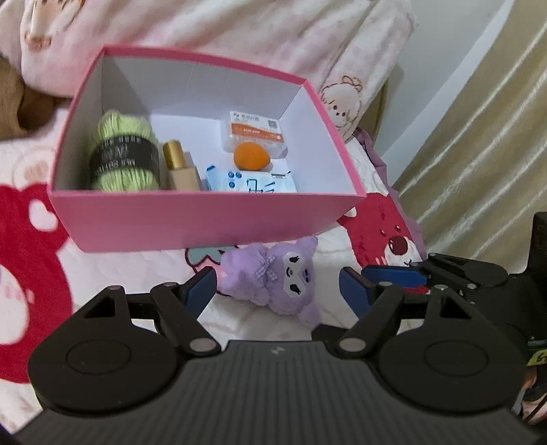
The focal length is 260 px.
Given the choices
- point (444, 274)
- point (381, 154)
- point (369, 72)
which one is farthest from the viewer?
point (381, 154)

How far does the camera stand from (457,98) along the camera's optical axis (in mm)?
558

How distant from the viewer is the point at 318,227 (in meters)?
0.294

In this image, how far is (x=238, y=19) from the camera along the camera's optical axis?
0.865 feet

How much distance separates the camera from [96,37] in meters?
0.185

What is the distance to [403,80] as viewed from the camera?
667 mm

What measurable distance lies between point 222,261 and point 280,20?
1.054ft

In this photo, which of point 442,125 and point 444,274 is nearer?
point 444,274

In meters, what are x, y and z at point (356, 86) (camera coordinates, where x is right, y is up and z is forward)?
(0.138, 0.217, 0.392)

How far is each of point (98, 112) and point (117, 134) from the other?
10.9cm

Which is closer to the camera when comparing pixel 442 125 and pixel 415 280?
pixel 415 280

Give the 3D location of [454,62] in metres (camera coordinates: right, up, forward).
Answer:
(0.636, 0.532, 0.628)

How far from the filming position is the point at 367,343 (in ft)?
0.188

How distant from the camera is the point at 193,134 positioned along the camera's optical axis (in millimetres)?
328

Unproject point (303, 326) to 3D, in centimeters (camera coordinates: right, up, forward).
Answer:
(2.9, -12.3, 25.5)

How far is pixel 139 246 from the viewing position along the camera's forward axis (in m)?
0.215

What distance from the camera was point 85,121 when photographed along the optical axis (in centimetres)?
19.1

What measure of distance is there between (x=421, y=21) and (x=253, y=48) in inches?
22.78

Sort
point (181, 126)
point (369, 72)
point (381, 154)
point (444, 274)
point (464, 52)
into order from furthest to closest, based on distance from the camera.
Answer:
point (381, 154), point (464, 52), point (369, 72), point (181, 126), point (444, 274)

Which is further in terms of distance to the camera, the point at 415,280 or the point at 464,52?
the point at 464,52

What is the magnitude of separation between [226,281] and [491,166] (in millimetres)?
725

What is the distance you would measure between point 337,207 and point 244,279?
0.116m

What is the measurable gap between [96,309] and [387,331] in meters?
0.095
